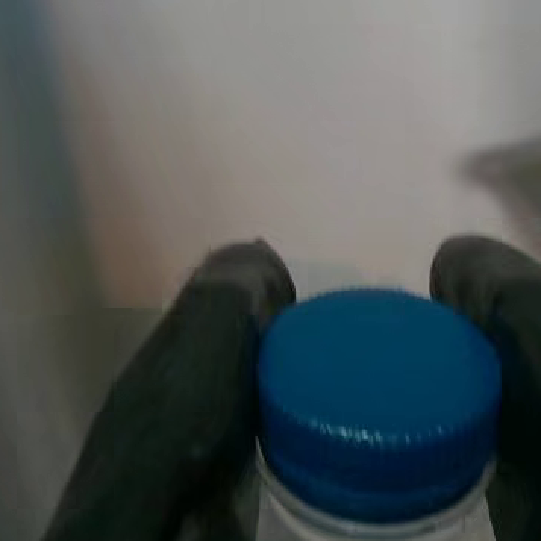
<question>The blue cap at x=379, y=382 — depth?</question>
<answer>6.6 cm</answer>
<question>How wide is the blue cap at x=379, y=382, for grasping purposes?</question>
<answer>2.5 cm</answer>
